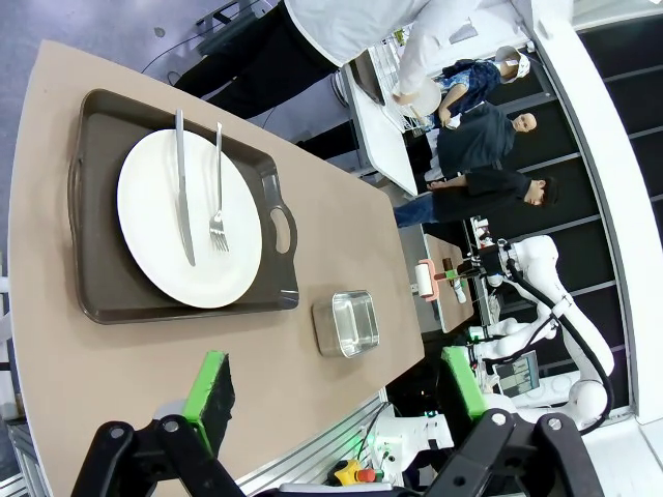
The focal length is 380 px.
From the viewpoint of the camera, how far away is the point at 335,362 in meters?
0.738

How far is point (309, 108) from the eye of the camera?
2953 mm

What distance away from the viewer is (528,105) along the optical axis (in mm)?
3758

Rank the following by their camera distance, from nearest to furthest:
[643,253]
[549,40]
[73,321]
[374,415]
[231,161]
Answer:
[73,321] < [231,161] < [374,415] < [643,253] < [549,40]

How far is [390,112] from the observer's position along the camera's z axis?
1.735 metres

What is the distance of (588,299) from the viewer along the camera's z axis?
357.5 centimetres

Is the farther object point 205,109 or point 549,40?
point 549,40

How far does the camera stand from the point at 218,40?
176.5 cm

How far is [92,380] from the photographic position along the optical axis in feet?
1.055

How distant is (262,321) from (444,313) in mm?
1770

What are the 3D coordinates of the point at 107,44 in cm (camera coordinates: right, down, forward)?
(-101.4, -95.8, 131.0)

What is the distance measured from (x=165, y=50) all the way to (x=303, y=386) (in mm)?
1833

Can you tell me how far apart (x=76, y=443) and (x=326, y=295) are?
1.867 feet

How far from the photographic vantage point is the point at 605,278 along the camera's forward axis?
3.454m

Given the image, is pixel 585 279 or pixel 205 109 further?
pixel 585 279

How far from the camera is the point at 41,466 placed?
0.785 ft

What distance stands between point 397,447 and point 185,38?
87.23 inches

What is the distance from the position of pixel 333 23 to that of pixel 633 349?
4334 millimetres

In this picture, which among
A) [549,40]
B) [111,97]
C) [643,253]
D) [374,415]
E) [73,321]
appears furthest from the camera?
[549,40]

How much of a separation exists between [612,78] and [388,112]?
3.551 m

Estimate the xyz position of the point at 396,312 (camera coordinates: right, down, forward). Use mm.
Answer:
(198, 173, 1107)

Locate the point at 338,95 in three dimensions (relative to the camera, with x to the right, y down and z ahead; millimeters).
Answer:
(82, -1569, 3503)

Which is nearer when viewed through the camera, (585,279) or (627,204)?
(627,204)
